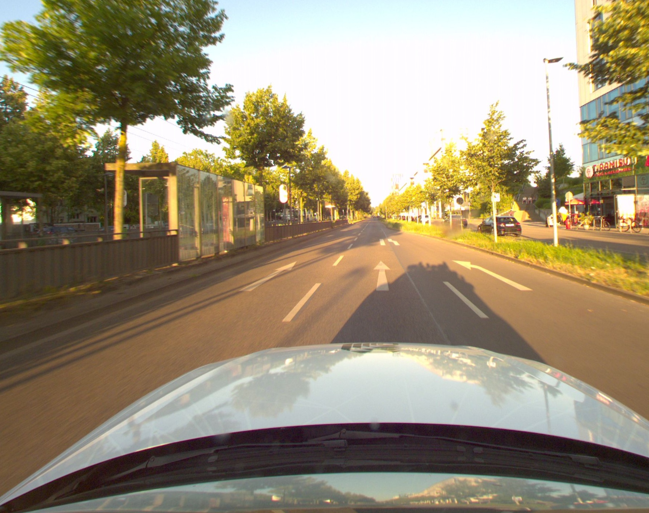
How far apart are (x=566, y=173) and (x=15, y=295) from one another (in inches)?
2453

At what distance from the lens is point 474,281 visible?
814 cm

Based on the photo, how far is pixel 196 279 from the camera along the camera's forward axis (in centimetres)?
918

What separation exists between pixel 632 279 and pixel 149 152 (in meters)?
31.4

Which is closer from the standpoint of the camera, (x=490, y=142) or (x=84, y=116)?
(x=84, y=116)

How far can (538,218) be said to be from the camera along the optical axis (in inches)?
1737

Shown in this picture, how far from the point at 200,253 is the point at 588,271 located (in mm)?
10406

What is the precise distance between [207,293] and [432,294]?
15.2 feet

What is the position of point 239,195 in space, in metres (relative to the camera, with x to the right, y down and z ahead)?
(-3.27, -2.42, 14.09)

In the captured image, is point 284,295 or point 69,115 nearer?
point 284,295

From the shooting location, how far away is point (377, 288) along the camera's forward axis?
7548 mm

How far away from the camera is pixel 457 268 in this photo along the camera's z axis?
10068mm

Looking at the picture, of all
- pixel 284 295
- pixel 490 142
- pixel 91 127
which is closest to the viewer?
pixel 284 295

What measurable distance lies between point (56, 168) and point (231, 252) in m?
11.8

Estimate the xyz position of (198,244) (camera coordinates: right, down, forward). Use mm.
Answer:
(-3683, -404, 11022)

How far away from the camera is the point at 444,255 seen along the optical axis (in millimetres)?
13580

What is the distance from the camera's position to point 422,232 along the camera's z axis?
92.0 feet

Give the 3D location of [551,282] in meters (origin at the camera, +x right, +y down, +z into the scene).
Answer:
(5.21, 0.60, 7.59)

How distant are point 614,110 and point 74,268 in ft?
40.2

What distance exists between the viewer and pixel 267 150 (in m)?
16.6

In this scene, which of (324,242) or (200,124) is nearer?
(200,124)

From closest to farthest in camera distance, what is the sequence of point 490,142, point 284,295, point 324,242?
point 284,295
point 490,142
point 324,242

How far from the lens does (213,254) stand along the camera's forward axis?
12.6 meters
